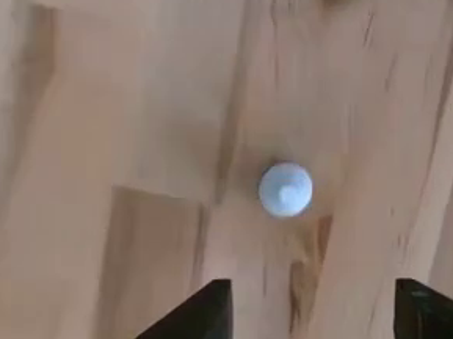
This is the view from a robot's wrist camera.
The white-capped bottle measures 1.9 centimeters across.
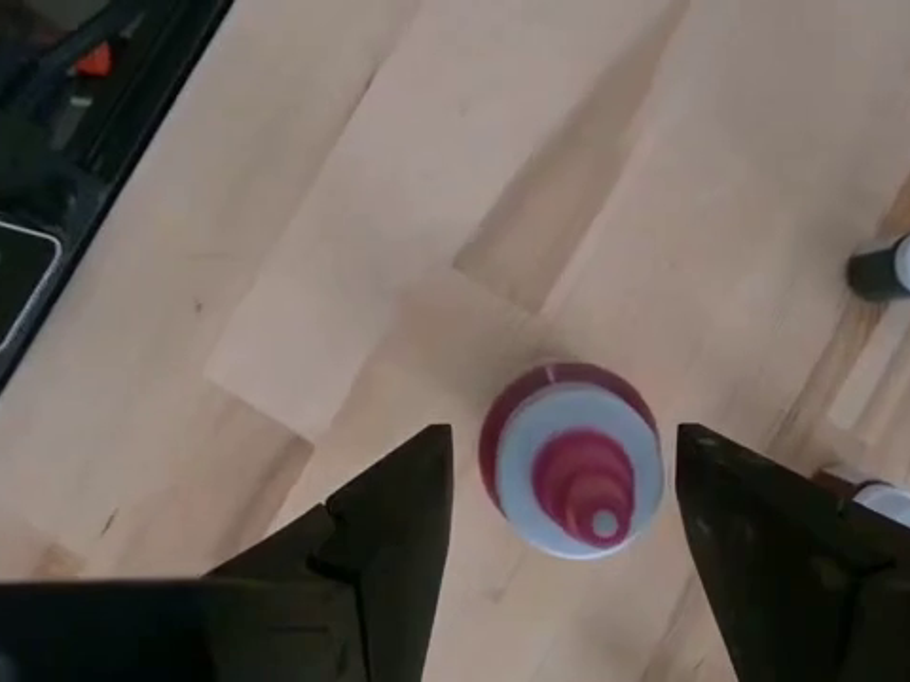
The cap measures 1.5 centimeters across.
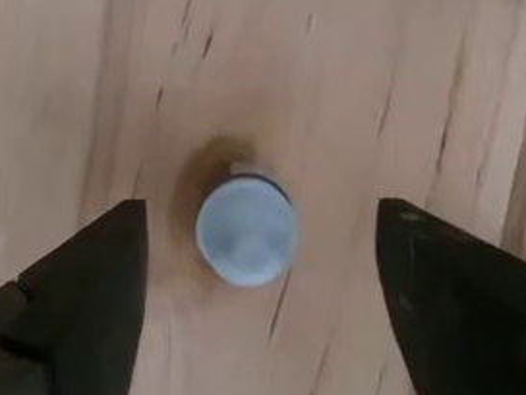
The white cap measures 1.9 centimeters across.
